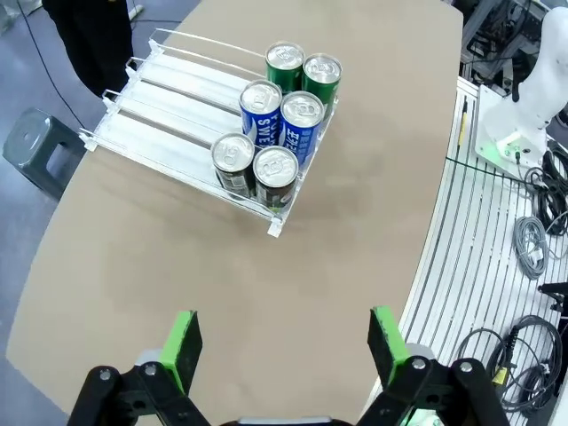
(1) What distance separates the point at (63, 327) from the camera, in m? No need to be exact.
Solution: about 0.41 m
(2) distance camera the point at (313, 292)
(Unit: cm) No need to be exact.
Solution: about 46 cm
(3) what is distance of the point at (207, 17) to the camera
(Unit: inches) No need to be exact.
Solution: about 23 in
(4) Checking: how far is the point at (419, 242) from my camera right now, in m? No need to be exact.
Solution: about 0.48 m
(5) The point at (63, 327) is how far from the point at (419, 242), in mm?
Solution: about 601 mm
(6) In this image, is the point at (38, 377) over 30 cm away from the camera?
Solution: yes
